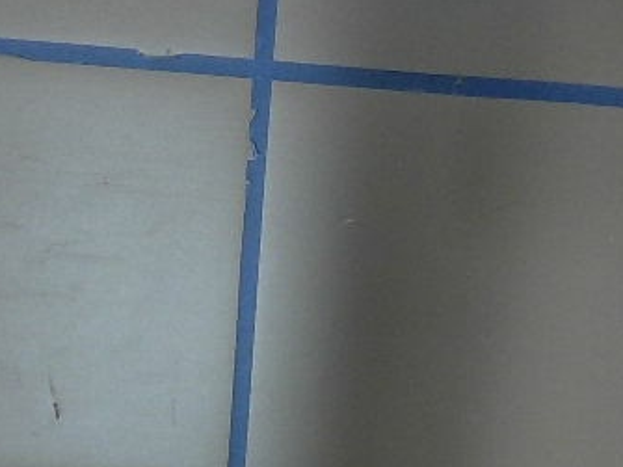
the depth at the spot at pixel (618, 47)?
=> 44.4 cm
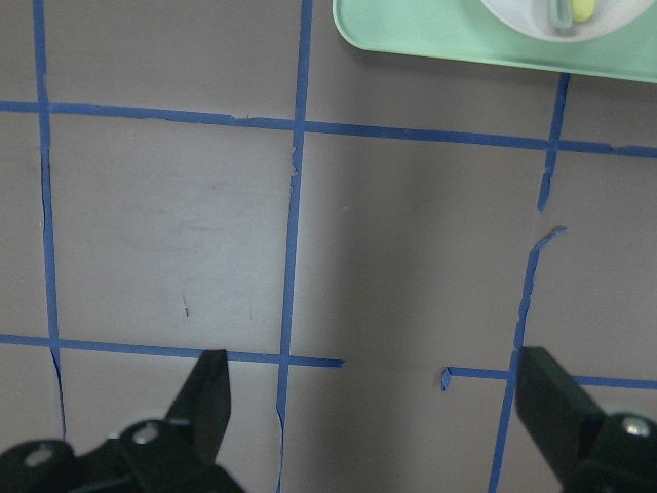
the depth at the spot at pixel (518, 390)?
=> 14.3 cm
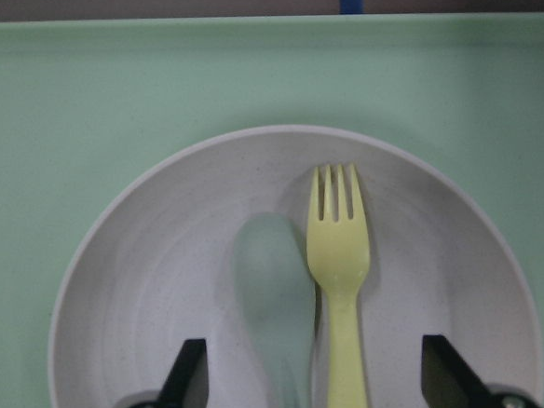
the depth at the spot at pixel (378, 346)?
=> 20.0 cm
